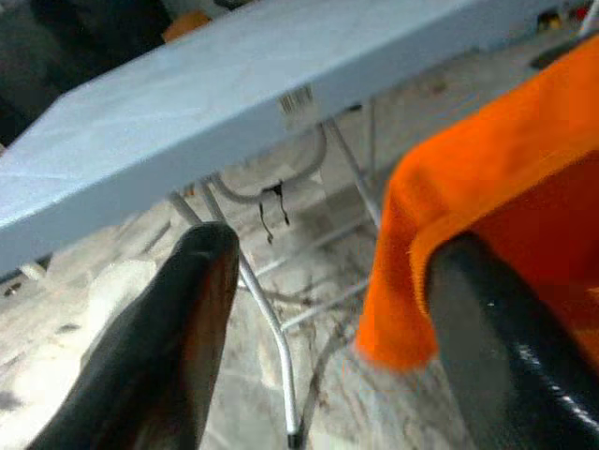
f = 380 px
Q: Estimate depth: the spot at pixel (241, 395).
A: 93.7cm
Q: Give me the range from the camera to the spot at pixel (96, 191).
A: 32.7cm
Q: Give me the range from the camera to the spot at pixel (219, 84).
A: 42.7cm
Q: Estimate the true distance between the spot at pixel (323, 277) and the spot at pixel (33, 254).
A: 87.1cm
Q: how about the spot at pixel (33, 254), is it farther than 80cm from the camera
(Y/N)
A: N
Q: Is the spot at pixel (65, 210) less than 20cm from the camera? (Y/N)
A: N
